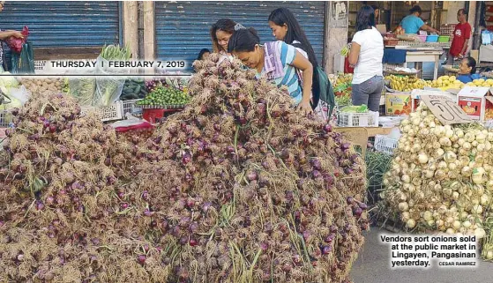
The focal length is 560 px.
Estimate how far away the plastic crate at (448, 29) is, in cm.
1246.1
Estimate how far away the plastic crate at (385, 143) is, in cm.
529.7
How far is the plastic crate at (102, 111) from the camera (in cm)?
525.4
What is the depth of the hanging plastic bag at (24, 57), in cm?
673.8
